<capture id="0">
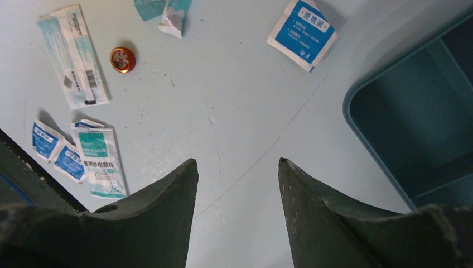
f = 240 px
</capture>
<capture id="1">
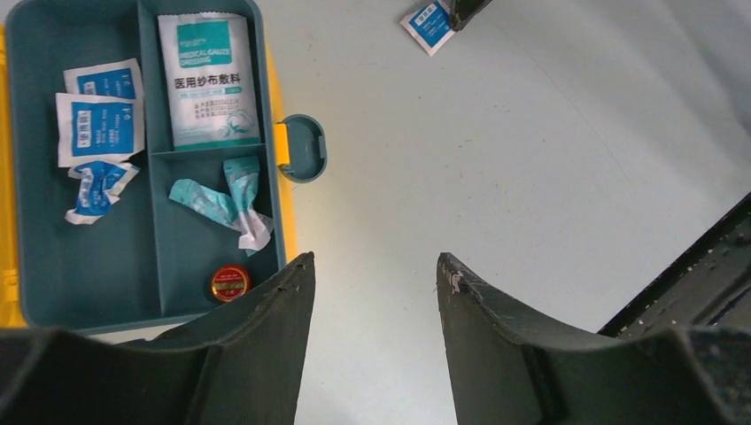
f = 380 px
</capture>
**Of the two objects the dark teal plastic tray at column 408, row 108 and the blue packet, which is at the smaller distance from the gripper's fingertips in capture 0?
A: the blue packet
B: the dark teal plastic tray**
A

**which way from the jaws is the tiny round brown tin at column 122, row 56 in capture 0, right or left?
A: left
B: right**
A

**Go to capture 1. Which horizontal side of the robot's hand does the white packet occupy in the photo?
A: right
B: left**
B

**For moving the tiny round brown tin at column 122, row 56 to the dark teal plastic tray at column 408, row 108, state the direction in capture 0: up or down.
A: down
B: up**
A

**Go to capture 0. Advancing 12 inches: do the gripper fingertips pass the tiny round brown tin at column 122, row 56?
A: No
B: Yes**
B

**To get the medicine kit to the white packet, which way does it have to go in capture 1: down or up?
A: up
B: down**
A

